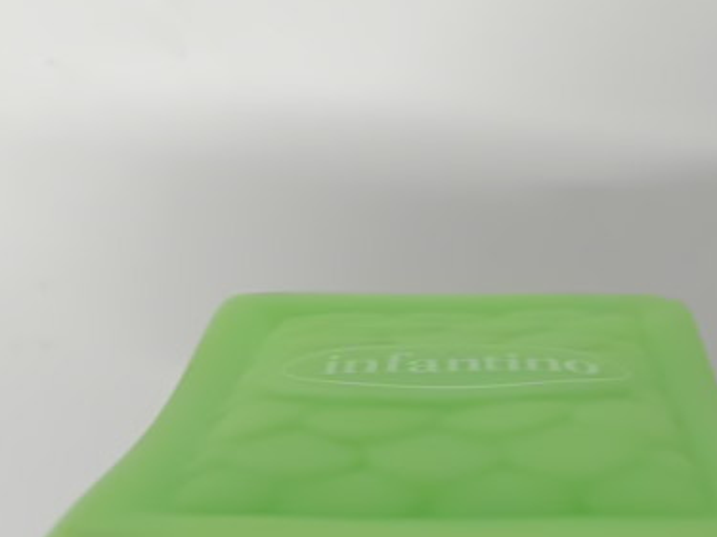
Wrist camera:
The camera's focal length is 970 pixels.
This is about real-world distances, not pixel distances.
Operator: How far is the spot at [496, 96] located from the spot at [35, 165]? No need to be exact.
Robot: Approximately 8 cm
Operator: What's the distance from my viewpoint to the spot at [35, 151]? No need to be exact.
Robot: Approximately 17 cm
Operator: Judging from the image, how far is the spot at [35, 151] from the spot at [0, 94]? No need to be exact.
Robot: Approximately 1 cm
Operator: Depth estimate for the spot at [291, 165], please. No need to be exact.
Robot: Approximately 17 cm
